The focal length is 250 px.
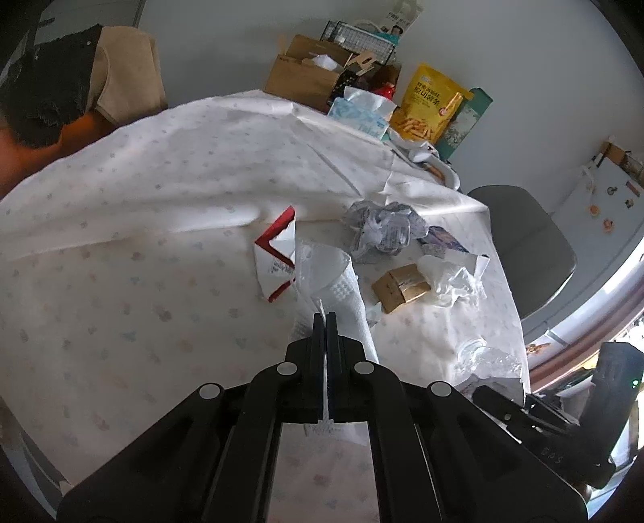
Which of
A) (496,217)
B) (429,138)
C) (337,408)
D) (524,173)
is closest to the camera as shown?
(337,408)

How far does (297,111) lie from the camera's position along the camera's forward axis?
42.5 cm

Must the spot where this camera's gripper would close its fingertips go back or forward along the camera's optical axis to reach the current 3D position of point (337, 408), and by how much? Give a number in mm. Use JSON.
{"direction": "back", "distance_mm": 67}

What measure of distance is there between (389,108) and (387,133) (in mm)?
111

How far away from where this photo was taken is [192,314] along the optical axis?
140 millimetres

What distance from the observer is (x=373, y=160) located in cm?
43.1

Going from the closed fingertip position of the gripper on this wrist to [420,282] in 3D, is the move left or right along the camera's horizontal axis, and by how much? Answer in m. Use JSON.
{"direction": "right", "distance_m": 0.091}

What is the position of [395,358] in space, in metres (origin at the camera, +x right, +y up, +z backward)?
(0.059, -0.081, -0.182)

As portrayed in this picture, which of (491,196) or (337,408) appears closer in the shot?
(337,408)

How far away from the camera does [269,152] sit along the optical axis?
30.3cm

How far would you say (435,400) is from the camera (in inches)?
2.24

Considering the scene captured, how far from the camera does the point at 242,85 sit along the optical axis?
885 mm

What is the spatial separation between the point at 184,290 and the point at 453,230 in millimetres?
413

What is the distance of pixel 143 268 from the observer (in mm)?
142

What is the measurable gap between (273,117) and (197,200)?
28.0 cm

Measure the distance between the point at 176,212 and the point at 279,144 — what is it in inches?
8.42

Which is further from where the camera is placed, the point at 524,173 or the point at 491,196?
the point at 524,173

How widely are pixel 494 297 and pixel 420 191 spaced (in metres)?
0.22

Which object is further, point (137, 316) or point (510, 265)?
point (510, 265)

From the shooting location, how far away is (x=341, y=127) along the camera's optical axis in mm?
458

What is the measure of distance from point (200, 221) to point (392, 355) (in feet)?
0.61

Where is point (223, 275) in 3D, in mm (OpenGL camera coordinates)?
(-70, -13, -168)

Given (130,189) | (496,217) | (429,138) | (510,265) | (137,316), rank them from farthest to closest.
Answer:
1. (429,138)
2. (496,217)
3. (510,265)
4. (130,189)
5. (137,316)

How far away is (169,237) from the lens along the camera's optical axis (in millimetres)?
166

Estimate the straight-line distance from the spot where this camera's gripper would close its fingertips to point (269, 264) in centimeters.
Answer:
7.8

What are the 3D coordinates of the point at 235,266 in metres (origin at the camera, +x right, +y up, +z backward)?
(-0.064, -0.006, -0.177)

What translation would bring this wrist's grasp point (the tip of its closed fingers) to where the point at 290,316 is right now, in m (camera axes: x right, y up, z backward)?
(-0.022, -0.006, -0.040)
